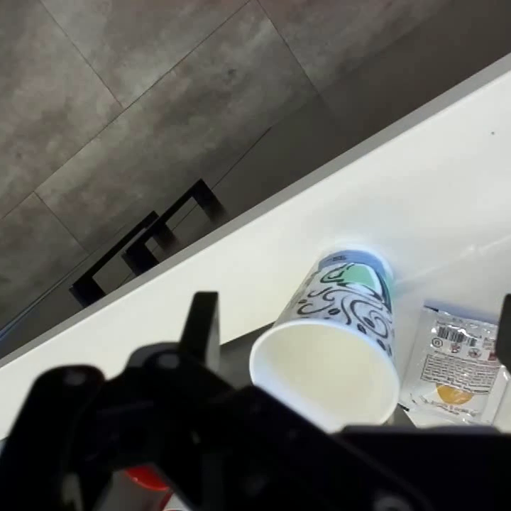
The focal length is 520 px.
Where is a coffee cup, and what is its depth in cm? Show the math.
Position in the image: (341, 336)
Edges: (254, 345), (393, 336)
Size in pixels = sqrt((393 - 254)^2 + (345 - 336)^2) = 139 px
Actual size: about 8.0 cm
Depth = focal length * actual size / size in pixels = 520 * 8.0 / 139 = 29.9 cm
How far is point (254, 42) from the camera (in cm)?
114.8
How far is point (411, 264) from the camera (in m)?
0.368
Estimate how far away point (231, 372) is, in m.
0.442
